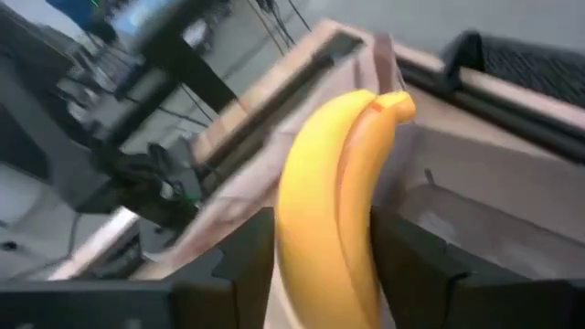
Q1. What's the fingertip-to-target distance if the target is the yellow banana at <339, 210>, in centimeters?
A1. Something like 1.7cm.

